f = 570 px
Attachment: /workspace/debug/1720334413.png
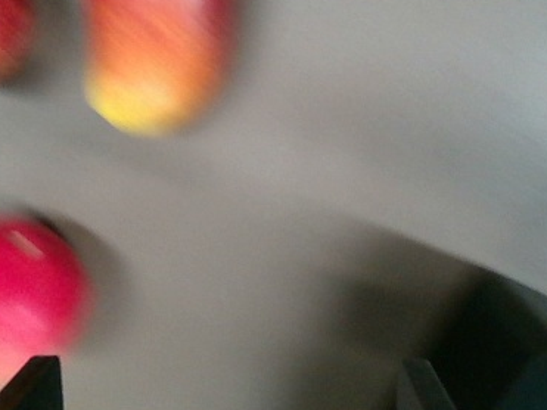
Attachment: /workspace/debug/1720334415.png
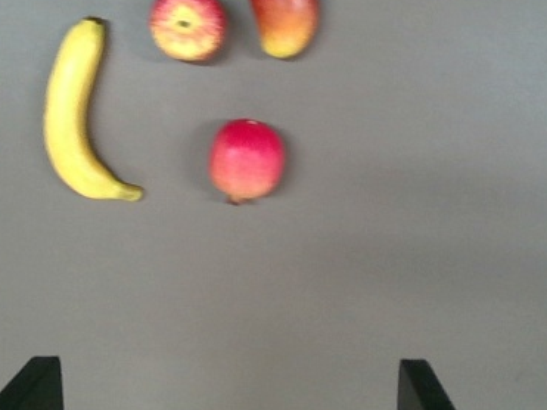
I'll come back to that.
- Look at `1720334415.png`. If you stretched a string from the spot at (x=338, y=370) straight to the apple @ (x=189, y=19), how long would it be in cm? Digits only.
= 41.7
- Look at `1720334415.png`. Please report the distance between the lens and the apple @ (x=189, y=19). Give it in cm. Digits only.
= 52.4
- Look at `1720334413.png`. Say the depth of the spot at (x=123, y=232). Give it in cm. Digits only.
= 31.0
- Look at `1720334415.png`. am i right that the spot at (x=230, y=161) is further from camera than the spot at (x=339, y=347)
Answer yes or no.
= No
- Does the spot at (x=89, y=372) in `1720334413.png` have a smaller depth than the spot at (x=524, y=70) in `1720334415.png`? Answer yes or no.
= Yes
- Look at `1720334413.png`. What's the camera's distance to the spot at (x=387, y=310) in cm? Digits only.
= 32.1
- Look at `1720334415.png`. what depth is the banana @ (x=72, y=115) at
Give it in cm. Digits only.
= 57.3
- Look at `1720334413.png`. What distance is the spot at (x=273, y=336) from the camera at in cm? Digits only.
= 32.7
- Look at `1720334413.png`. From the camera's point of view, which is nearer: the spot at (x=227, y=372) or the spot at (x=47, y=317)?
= spot at (x=47, y=317)
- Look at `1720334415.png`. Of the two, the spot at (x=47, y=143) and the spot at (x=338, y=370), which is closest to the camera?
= spot at (x=47, y=143)
